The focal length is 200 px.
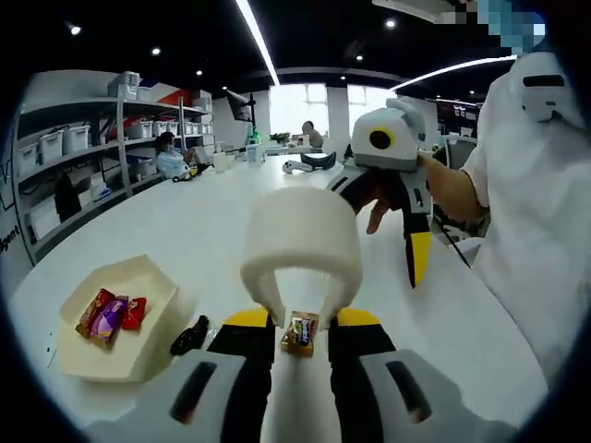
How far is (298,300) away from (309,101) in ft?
19.38

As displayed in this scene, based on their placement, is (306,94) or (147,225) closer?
(147,225)

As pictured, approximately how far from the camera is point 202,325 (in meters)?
0.15

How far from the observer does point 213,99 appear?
433.4cm

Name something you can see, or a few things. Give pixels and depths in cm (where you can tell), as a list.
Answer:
- cream hexagonal tray (139, 346)
- gold-wrapped candy (299, 332): 14.5 cm

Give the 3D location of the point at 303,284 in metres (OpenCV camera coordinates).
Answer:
(0.004, 0.072, 0.214)

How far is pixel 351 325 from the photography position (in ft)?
0.26

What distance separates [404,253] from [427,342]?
0.15 metres

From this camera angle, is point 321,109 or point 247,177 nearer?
point 247,177

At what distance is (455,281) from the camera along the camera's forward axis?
18.0cm

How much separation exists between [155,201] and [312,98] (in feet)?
18.38

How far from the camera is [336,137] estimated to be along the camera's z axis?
5.28m

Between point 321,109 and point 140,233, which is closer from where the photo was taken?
point 140,233

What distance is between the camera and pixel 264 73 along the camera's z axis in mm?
3870

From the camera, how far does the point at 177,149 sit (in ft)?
9.04

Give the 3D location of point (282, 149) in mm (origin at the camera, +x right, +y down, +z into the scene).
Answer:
(-307, -1230, 3189)

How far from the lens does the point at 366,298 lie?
0.19 m

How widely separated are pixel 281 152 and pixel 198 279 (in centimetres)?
324.2
